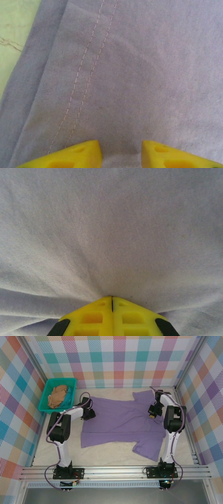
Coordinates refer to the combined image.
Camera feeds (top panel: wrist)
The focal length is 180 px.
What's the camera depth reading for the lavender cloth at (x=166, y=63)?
approximately 95 mm

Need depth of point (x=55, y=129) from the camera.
approximately 85 mm

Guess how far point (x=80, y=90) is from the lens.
approximately 87 mm

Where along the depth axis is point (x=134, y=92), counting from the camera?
approximately 93 mm

